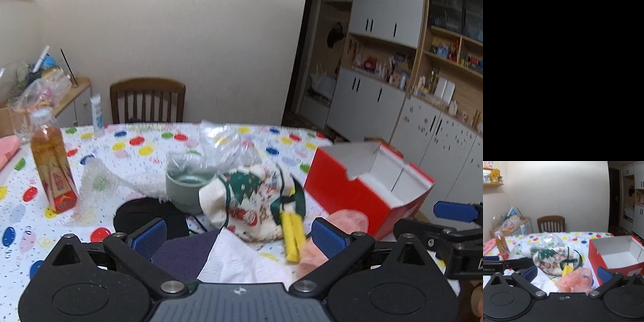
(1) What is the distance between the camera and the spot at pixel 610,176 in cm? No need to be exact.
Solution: Around 216 centimeters
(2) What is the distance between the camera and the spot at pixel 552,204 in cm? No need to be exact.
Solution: Around 130 centimeters
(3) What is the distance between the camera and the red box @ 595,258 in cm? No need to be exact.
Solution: Around 35 centimeters
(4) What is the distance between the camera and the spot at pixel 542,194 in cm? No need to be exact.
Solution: Around 123 centimeters
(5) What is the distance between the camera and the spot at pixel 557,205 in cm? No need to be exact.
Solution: Around 130 centimeters
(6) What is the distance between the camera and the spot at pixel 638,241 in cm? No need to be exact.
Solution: Around 36 centimeters
